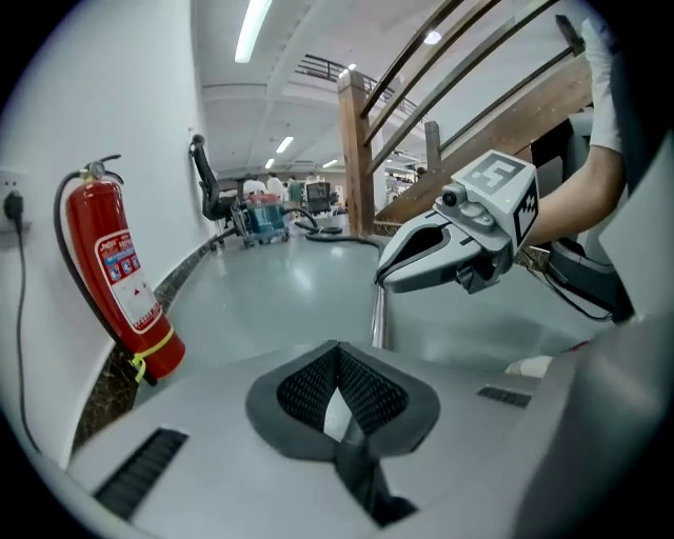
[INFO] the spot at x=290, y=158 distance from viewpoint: 201.6 in
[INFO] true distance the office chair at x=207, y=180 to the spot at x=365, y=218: 58.8 in
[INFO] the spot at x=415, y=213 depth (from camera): 37.8 in
